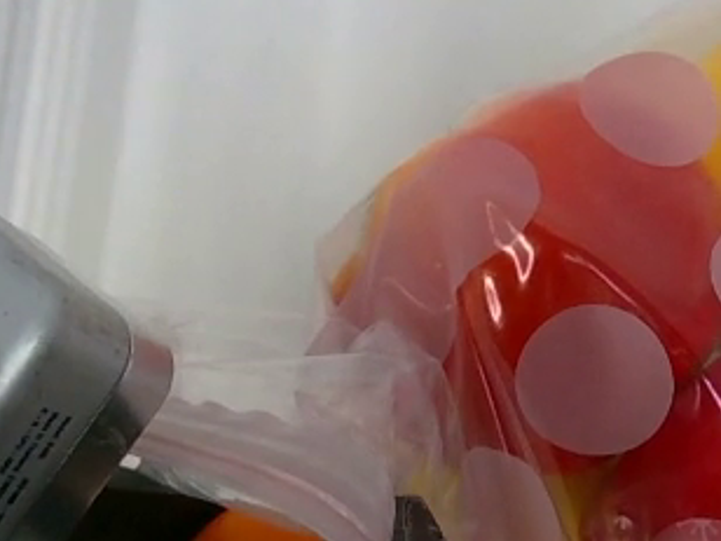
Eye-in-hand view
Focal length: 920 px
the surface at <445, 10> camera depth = 31.5 cm
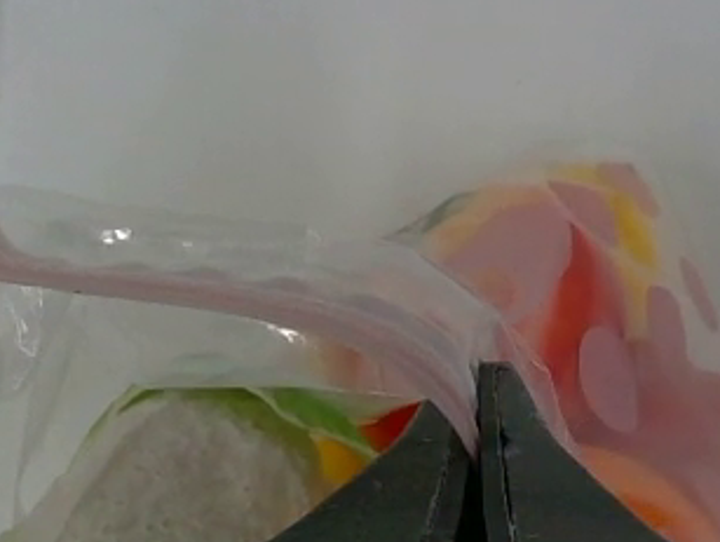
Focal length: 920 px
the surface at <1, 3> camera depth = 42.4 cm
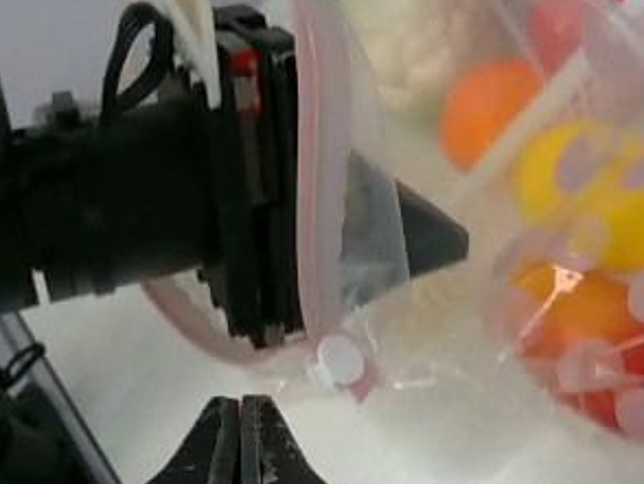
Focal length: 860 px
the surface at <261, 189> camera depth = 25.8 cm
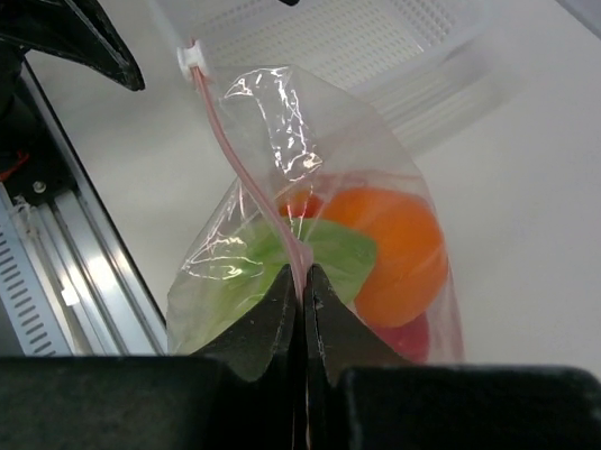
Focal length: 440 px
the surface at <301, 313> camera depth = 10.5 cm
